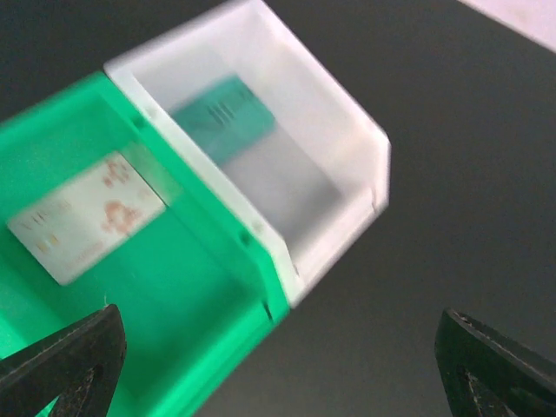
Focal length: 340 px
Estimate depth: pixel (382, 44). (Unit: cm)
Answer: Roughly 37.3 centimeters
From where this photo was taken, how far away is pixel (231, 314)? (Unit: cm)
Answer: Roughly 23.6 centimeters
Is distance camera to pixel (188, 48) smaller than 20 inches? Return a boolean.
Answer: True
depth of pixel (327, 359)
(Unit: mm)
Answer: Roughly 266 millimeters
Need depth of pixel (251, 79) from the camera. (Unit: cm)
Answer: Roughly 28.6 centimeters
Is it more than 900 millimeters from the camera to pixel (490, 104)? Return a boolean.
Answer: False
